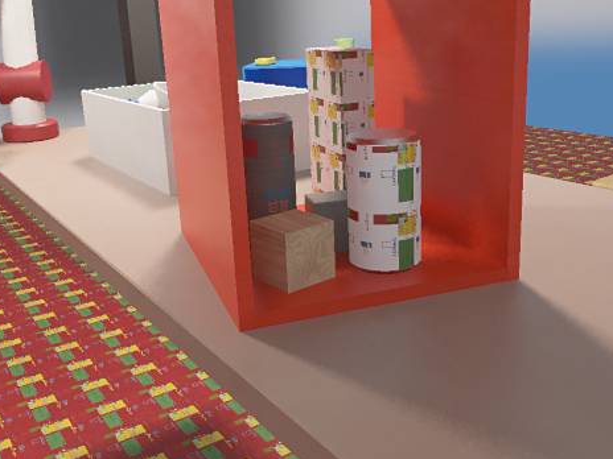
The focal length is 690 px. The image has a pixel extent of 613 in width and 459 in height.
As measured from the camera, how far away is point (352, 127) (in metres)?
0.700

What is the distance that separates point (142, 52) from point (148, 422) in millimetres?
1270

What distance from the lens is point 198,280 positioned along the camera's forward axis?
0.659 meters

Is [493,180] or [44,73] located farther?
[44,73]

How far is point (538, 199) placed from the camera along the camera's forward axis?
86.6 centimetres

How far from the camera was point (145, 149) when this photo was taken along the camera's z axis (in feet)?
3.319

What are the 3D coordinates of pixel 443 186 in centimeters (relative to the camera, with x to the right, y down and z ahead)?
(14.0, -4.4, 70.6)

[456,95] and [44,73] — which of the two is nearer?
[456,95]

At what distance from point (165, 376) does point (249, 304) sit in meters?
1.777

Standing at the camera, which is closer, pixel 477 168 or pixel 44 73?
pixel 477 168

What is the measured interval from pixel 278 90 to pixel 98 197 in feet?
1.172

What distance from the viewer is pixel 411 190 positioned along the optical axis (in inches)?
23.53

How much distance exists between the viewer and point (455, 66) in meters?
0.651

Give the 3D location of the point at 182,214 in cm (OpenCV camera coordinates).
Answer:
(-13.8, -1.7, 77.3)

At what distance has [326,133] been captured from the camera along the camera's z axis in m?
0.735

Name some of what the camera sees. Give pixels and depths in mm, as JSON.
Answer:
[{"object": "can", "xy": [268, 164], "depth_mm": 647}, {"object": "block", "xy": [292, 249], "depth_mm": 579}, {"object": "box", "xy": [337, 108], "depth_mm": 697}]

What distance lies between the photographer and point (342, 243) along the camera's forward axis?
67.2 cm

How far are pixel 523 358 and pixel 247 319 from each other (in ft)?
0.684
